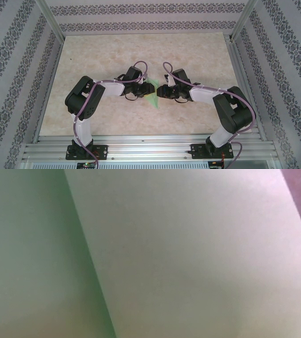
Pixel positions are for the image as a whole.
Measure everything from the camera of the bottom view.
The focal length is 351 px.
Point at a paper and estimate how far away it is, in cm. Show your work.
Position in the image: (174, 209)
Edge pixels: (91, 254), (288, 192)
Size in pixels = sqrt((288 - 91)^2 + (254 - 192)^2) = 207 px
True size ≈ 4.9 cm
Depth = focal length * true size / size in pixels = 351 * 4.9 / 207 = 8.3 cm
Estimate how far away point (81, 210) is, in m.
0.078
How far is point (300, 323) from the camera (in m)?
0.097
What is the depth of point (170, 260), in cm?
8.3
